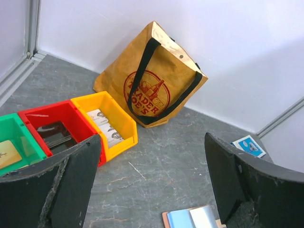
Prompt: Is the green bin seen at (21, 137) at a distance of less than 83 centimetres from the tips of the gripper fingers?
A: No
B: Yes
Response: B: Yes

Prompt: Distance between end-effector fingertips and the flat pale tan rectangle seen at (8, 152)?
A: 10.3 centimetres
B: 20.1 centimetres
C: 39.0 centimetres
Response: C: 39.0 centimetres

